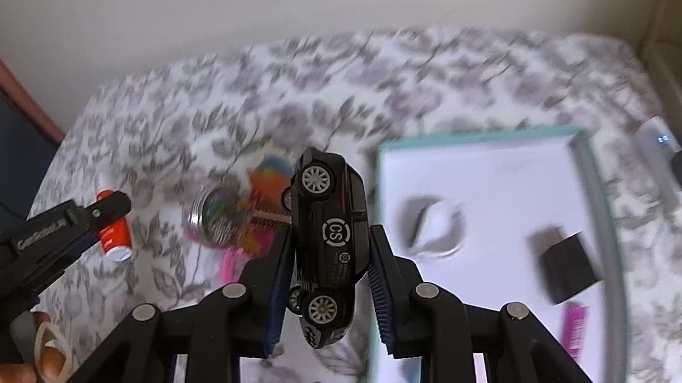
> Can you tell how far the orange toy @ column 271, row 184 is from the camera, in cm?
Approximately 29.1 cm.
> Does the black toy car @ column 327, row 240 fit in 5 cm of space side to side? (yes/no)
Yes.
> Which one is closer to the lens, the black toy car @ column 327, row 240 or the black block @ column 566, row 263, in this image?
The black toy car.
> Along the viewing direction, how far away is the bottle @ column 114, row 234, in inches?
Approximately 6.7 in.
